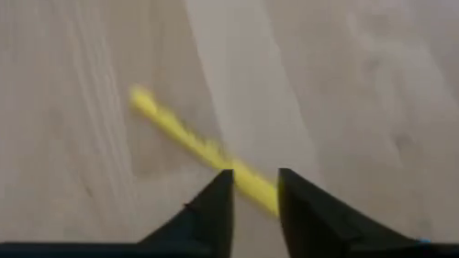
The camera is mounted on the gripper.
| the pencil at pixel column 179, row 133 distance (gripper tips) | 0.059 metres |
